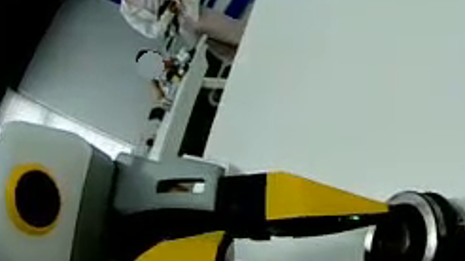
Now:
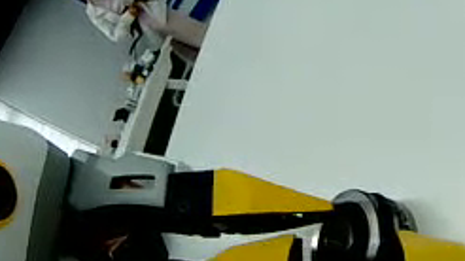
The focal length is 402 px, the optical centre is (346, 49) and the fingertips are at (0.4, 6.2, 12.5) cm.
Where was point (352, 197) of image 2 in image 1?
[407, 199]
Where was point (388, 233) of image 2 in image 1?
[449, 232]
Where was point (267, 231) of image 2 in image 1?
[318, 234]
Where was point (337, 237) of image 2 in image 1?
[392, 239]
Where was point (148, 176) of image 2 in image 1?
[196, 180]
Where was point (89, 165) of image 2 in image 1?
[134, 168]
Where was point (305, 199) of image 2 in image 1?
[360, 201]
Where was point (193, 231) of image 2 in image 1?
[244, 235]
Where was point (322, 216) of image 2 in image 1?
[377, 218]
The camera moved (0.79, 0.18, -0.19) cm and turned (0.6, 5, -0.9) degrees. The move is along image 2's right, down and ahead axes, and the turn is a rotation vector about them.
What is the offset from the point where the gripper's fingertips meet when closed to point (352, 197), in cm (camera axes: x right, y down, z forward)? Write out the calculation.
In image 1: (407, 199)
Lens distortion: too large to triangulate
Depth by eye ≈ 14.0 cm
Right of the camera ≈ 0.2 cm
Down from the camera ≈ 5.4 cm
From the fingertips = (right, down, depth) − fingertips = (0.2, 5.4, 14.0) − (0.4, 6.2, 12.5) = (-0.2, -0.8, 1.5) cm
Between the fingers? maybe
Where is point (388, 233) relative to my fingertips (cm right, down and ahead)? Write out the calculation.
In image 1: (449, 232)
Lens distortion: too large to triangulate
Depth by eye ≈ 12.5 cm
Right of the camera ≈ 1.4 cm
Down from the camera ≈ 6.2 cm
From the fingertips = (right, down, depth) − fingertips = (1.4, 6.2, 12.5) − (0.4, 6.2, 12.5) = (1.0, 0.0, 0.0) cm
Between the fingers? yes
